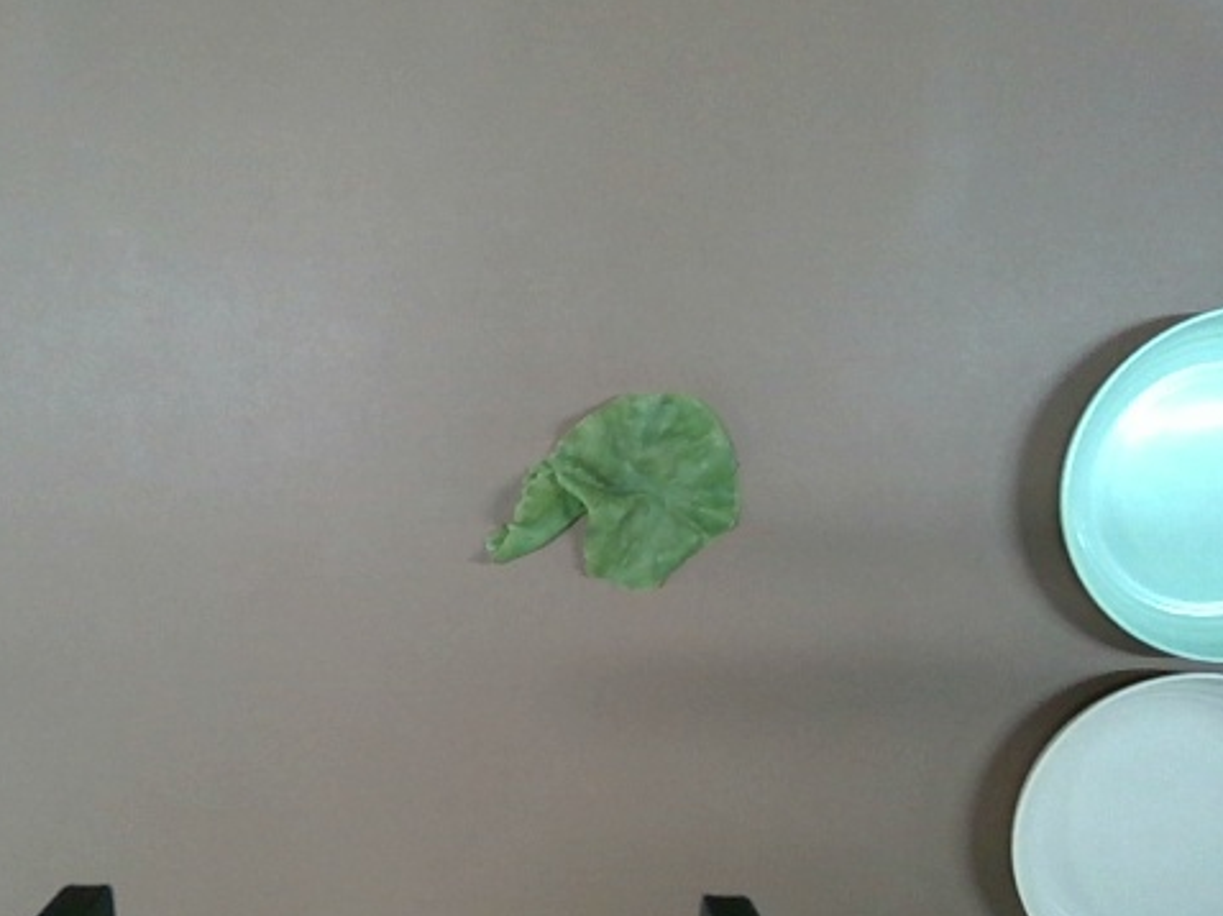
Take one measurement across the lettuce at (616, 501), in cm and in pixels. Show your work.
Real size ≈ 10.2 cm
Edges: (563, 435), (672, 571)
Size in the image = √((672 − 563)² + (571 − 435)²) = 174 px
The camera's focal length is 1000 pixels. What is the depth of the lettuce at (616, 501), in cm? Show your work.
Depth = focal length × real size / size in the image = 1000 × 10.2 / 174 = 58.6 cm
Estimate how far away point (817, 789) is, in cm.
60.2
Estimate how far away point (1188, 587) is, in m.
0.568
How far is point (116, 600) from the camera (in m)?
0.600
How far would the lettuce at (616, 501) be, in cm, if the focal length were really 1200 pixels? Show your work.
Depth = focal length × real size / size in the image = 1200 × 10.2 / 174 = 70.3 cm
